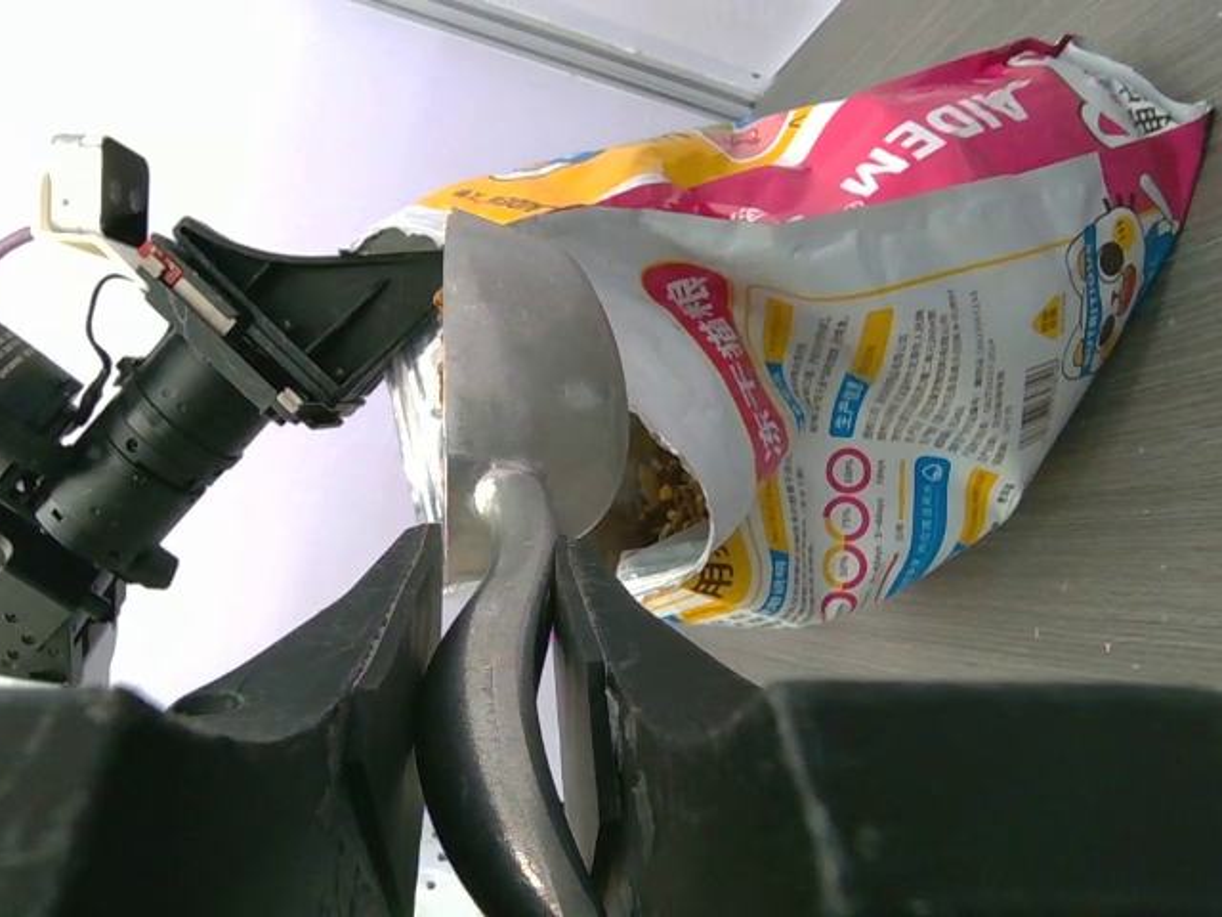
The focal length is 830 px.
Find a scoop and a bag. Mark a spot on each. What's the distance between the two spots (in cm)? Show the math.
Scoop: at (535, 392), depth: about 16.5 cm
Bag: at (871, 258), depth: about 26.0 cm
Gap in the image plane: about 12.0 cm
Depth gap = 26.0 - 16.5 = 9.5 cm
Total distance = sqrt(gap in the image plane^2 + depth gap^2) = sqrt(12.0^2 + 9.5^2) = 15.3 cm
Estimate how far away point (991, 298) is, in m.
0.276
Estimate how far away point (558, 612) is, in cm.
12.3
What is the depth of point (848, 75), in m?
0.670
